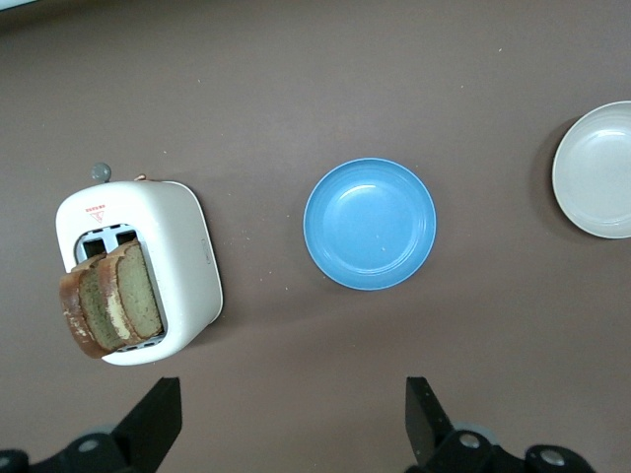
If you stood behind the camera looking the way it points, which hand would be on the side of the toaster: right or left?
left
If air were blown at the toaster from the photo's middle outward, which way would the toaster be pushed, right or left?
left
